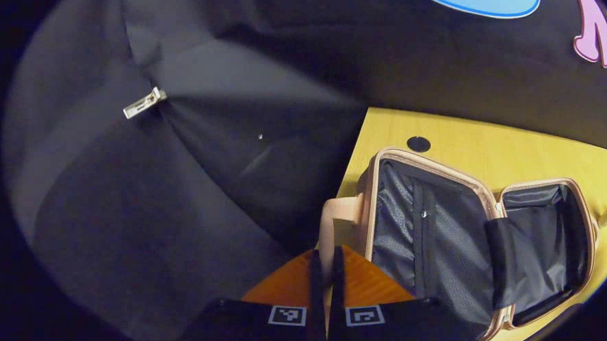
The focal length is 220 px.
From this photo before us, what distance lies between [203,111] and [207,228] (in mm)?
294

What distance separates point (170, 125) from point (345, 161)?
50.5 cm

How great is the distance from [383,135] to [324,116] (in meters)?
0.17

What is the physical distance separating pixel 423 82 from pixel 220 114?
45.7 cm

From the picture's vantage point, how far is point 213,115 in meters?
0.44

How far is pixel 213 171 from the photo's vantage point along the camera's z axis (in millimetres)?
481

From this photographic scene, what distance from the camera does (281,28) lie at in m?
0.36

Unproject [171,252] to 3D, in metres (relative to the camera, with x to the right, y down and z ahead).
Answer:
(-0.292, 0.207, 0.386)

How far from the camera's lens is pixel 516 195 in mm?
250

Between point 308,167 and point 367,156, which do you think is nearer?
point 367,156

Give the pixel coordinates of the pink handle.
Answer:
[341,220]

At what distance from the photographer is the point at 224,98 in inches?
17.06

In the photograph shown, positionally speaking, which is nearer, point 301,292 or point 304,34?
point 301,292

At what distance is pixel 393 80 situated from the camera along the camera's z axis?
42.9cm

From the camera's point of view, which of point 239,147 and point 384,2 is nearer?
point 384,2

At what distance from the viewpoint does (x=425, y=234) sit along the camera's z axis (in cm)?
23.0

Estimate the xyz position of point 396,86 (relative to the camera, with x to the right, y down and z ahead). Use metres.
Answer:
(0.211, -0.219, 0.444)

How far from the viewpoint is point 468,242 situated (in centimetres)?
22.1
